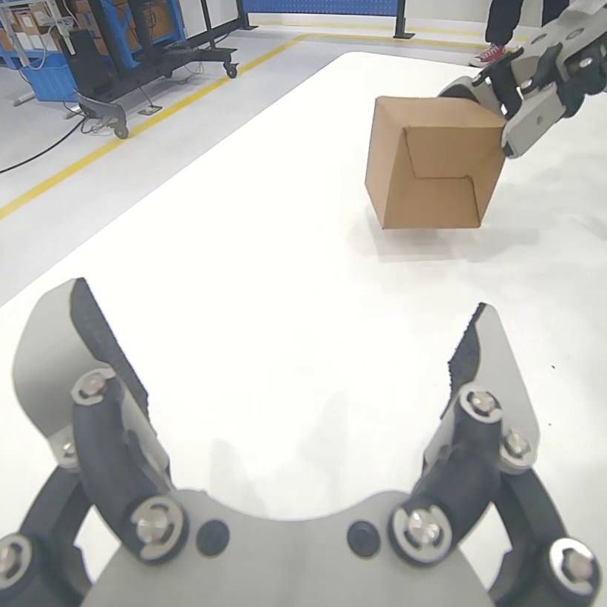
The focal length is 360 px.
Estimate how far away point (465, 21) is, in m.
2.517
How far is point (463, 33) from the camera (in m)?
2.577
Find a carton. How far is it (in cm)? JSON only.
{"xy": [433, 168], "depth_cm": 25.7}
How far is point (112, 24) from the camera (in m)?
2.105
